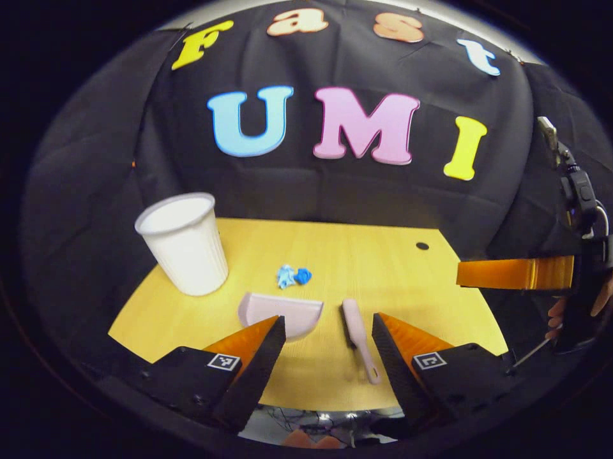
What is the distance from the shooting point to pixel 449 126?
556 millimetres

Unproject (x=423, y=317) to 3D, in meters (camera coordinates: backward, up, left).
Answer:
(-0.415, -0.257, -0.295)

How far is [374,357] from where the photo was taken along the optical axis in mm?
312

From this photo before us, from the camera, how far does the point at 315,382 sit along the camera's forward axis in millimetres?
290

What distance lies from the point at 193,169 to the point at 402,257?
36.78 inches

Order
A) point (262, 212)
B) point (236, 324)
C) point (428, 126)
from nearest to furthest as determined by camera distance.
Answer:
point (236, 324) → point (428, 126) → point (262, 212)

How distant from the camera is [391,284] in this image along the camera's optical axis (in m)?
0.540

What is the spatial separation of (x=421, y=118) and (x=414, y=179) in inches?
11.44

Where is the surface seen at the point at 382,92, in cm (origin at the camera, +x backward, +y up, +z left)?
(-52.9, 55.8, -25.3)

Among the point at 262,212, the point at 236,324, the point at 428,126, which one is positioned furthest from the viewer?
the point at 262,212

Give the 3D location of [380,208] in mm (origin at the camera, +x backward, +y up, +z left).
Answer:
(-817, 101, -313)

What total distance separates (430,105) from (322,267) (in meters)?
0.785

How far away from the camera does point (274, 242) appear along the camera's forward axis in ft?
2.404

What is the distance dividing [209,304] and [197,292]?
49mm

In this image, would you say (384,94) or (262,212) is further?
(262,212)

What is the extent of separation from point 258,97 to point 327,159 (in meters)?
0.382

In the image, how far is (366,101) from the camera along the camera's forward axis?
0.561m

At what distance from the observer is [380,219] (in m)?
0.849

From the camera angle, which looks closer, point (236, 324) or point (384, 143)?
point (236, 324)

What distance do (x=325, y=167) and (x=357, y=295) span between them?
0.526 m

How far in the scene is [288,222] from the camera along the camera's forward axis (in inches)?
33.99

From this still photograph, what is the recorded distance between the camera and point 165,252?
390 mm

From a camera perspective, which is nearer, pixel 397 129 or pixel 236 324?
pixel 236 324
